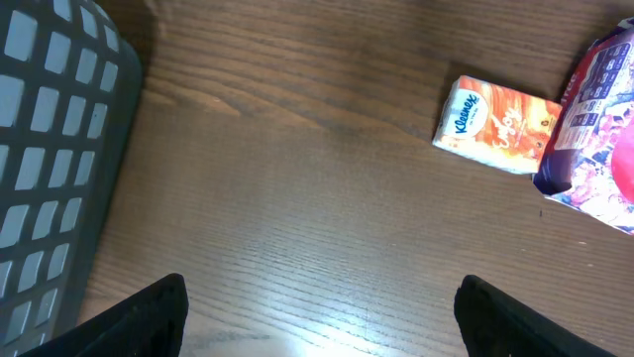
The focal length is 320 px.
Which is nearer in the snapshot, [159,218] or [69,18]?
[69,18]

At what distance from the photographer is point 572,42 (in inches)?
9.91

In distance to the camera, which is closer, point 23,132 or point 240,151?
point 23,132

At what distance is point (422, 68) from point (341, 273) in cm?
18.3

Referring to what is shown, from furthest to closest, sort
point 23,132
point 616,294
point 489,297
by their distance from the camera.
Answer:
point 616,294 > point 23,132 > point 489,297

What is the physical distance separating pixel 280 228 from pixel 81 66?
0.596 feet

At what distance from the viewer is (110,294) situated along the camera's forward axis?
29.4cm

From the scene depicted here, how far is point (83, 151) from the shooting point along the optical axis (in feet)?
0.759

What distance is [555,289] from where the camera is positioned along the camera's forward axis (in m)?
0.253

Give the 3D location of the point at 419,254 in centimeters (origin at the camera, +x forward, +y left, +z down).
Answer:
(26.4, -8.3, 6.2)

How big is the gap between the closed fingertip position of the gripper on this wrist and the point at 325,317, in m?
0.197

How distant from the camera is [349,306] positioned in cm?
27.1

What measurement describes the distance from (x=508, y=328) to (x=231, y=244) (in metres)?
0.243

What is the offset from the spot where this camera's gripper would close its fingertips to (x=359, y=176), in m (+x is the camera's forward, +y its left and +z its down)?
(0.174, -0.034, -0.037)

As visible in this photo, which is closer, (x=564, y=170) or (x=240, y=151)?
(x=564, y=170)

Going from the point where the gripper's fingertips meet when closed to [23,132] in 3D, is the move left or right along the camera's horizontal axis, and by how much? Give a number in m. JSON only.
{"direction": "left", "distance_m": 0.166}

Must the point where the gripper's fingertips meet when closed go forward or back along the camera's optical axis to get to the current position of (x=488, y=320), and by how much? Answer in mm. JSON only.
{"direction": "back", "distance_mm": 17}

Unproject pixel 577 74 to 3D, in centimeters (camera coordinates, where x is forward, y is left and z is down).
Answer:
(23.7, -19.2, -7.8)

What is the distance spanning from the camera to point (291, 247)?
276 millimetres

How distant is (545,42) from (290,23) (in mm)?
208

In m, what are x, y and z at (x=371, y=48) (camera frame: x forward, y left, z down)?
(0.268, -0.044, -0.110)

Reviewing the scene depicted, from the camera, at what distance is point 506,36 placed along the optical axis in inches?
10.12

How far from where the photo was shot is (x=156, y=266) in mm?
289

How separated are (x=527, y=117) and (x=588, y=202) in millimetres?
68

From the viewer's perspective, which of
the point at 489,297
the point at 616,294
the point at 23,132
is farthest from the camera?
the point at 616,294

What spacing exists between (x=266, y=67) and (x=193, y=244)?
168mm

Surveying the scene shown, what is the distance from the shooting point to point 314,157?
27.4cm
